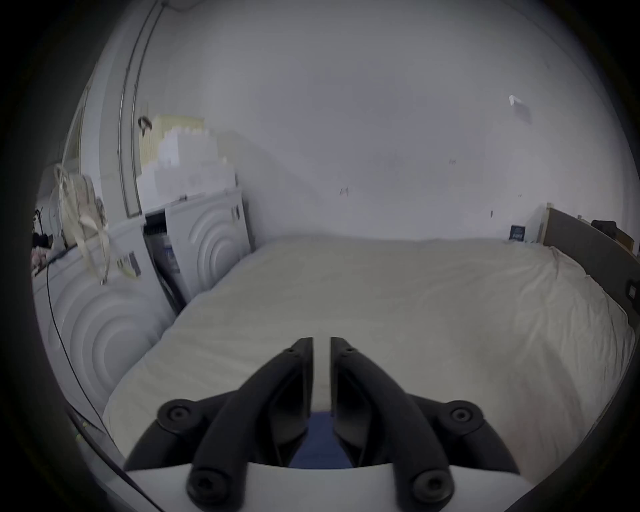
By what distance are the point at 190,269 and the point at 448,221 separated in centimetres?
136.4

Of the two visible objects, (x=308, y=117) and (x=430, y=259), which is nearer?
(x=430, y=259)

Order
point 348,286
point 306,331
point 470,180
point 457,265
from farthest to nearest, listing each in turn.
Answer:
point 470,180
point 457,265
point 348,286
point 306,331

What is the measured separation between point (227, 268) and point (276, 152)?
72.2cm

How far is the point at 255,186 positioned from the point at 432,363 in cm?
123.4

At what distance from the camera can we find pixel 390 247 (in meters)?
0.925

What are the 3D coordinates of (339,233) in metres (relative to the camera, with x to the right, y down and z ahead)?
(0.117, -0.142, 1.137)

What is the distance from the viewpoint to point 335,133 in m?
0.899

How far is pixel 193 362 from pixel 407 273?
726 millimetres

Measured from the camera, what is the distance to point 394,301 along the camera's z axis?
520mm

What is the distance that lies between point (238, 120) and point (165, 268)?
3.244ft

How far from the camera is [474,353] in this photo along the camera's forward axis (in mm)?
305

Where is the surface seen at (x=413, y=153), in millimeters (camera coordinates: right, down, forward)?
(513, -565, 861)

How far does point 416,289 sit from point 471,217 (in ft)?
2.651

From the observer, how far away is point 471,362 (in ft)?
0.942

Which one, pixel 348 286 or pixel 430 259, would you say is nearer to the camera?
pixel 348 286

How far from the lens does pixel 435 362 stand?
0.316 metres

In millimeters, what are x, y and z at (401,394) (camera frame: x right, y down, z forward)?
(29, 50, 53)

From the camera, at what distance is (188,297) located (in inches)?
25.82

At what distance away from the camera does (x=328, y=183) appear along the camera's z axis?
40.59 inches

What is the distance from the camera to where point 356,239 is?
1055 millimetres

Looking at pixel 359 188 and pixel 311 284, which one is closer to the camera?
pixel 311 284

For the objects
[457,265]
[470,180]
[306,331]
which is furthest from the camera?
[470,180]
